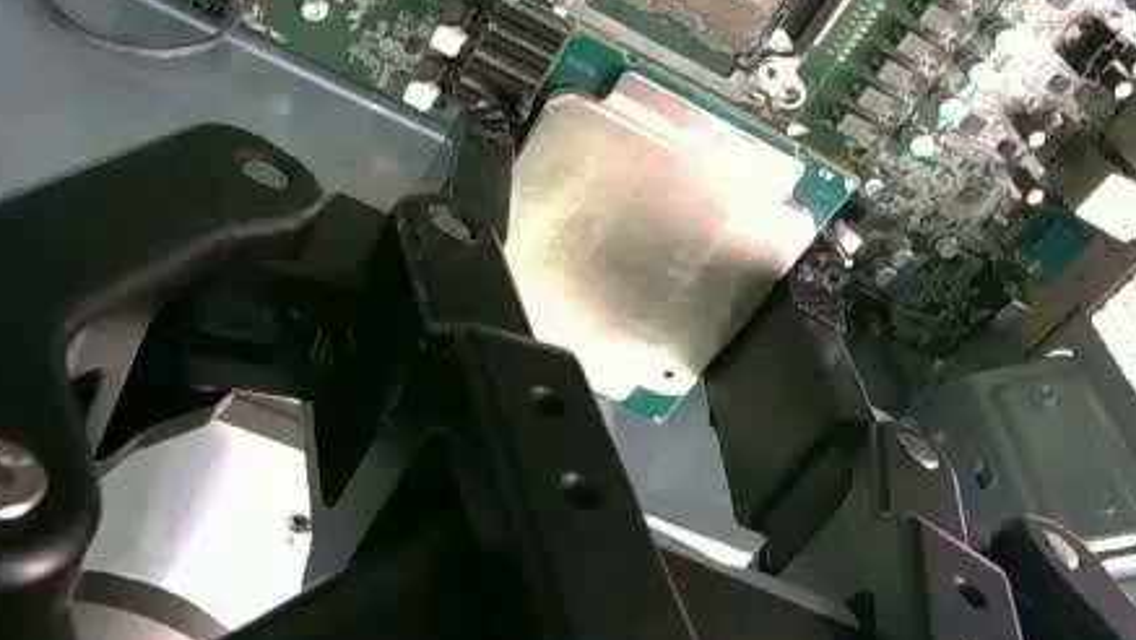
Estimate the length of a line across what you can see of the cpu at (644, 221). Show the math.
Real size ≈ 4.1 cm
Edge pixels: (534, 131), (753, 311)
Apparent size = √((753 − 534)² + (311 − 131)²) = 283 px
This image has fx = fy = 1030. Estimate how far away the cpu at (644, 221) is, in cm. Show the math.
Depth = focal length × real size ÷ apparent size = 1030 × 4.1 ÷ 283 = 14.9 cm
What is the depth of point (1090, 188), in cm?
32.1
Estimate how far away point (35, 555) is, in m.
0.061
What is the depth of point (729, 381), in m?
0.154
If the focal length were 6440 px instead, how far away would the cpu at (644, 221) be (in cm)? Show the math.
Depth = focal length × real size ÷ apparent size = 6440 × 4.1 ÷ 283 = 93.3 cm
